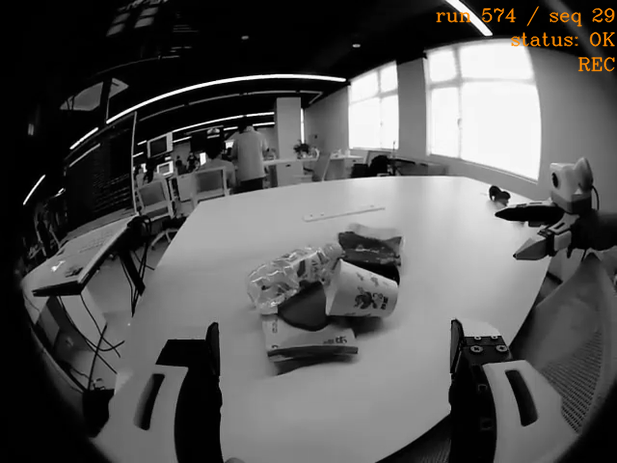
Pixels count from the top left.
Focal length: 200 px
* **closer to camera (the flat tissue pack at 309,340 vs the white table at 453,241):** the flat tissue pack
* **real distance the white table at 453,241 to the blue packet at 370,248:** 253 mm
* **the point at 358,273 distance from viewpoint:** 247 mm
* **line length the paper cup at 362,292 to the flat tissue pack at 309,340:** 88 mm
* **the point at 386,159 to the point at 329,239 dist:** 2547 mm
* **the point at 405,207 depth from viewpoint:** 722 mm
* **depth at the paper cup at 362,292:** 235 mm
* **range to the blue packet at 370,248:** 399 mm
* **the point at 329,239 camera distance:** 497 mm
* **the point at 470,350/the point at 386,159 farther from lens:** the point at 386,159
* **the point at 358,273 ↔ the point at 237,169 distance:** 2697 mm
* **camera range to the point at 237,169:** 2437 mm
